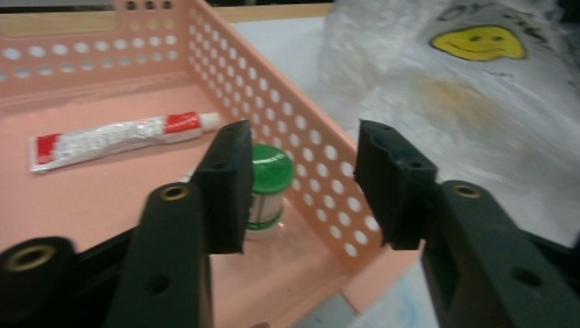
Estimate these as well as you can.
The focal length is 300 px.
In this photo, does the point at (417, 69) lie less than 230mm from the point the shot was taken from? no
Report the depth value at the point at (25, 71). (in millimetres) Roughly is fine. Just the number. 235
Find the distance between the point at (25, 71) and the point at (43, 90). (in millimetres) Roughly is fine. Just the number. 19
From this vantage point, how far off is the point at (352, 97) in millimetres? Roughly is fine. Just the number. 348
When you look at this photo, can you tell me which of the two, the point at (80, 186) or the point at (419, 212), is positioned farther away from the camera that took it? point at (80, 186)
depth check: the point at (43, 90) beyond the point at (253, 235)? yes
